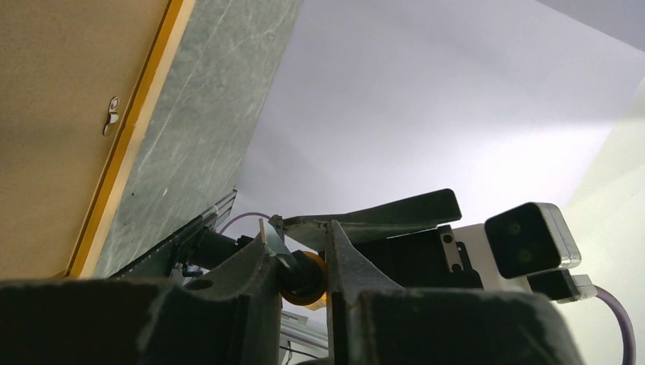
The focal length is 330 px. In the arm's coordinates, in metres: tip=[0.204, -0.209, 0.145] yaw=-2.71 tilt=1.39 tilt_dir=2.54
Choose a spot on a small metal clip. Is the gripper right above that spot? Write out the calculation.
Small metal clip: at (112, 117)
Spot straight below the gripper: (30, 129)
Gap right in the image ≈ 0.000 m
Gap up in the image ≈ -0.053 m (measured parallel to the ground, though from here the point appears above the landing spot)
Image right, in the arm's axes = (cos(yaw), sin(yaw)) = (cos(-2.71), sin(-2.71)) = (-0.908, -0.418)
Image up, in the arm's axes = (-sin(yaw), cos(yaw)) = (0.418, -0.908)
Move = gap right × image right + gap up × image up = 0.000 × (-0.908, -0.418) + (-0.053) × (0.418, -0.908) = (-0.022, 0.048) m
New position = tip + move = (0.204, -0.209) + (-0.022, 0.048) = (0.182, -0.161) m
Length of the move = √((-0.022)² + 0.048²) = 0.053 m
Lined up (within 0.02 m)? 0.053 ≥ 0.02, so no
